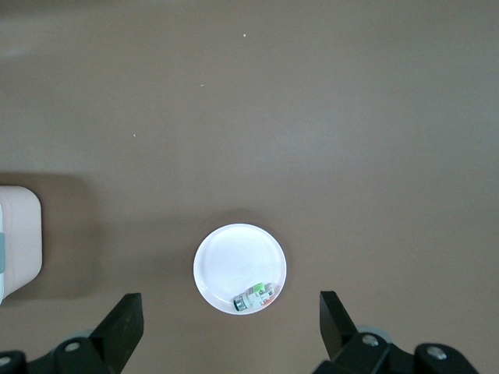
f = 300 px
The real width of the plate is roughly 0.184 m.
